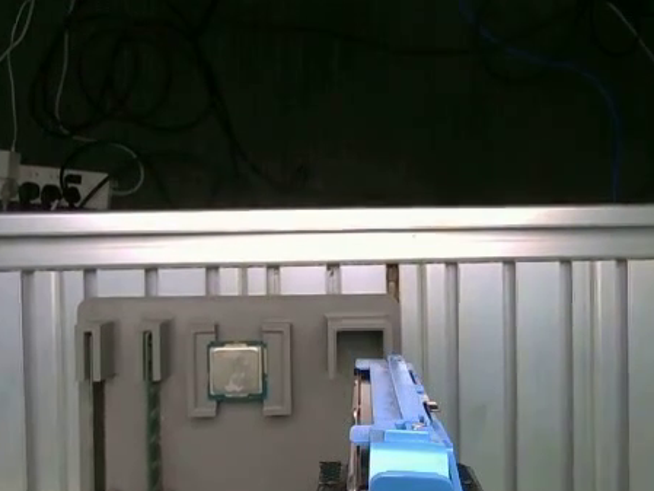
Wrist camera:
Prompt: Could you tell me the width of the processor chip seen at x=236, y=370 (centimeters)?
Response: 3.7 centimeters

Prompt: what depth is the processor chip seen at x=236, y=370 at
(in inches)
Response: 14.2 inches

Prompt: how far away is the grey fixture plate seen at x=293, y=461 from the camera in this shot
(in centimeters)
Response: 37.4 centimeters

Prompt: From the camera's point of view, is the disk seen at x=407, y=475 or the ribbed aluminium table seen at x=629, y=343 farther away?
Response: The ribbed aluminium table

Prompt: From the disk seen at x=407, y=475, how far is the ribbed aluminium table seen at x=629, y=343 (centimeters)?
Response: 32.7 centimeters

